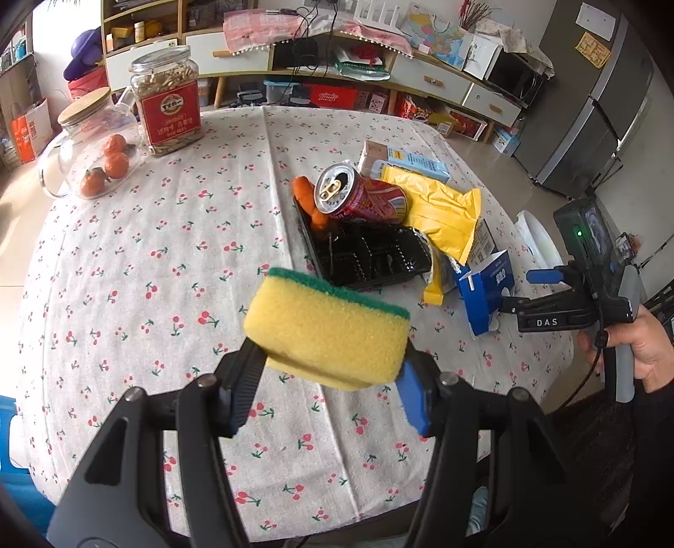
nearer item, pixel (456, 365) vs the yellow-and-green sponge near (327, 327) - the yellow-and-green sponge near (327, 327)
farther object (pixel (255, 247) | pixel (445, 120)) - pixel (445, 120)
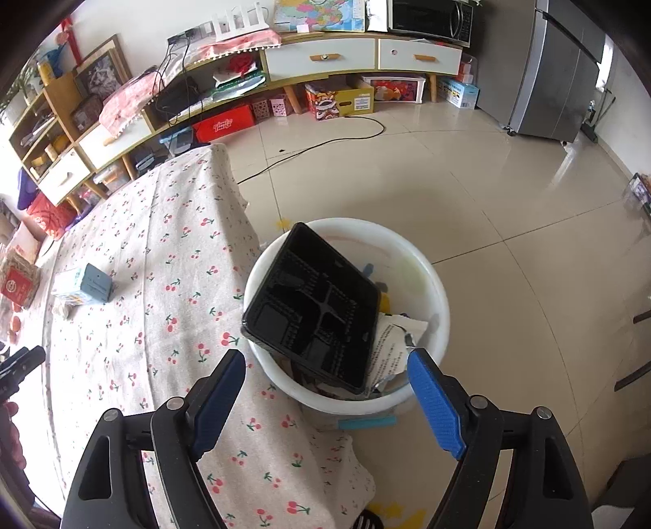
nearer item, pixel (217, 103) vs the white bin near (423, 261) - the white bin near (423, 261)
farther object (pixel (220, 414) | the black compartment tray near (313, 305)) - the black compartment tray near (313, 305)
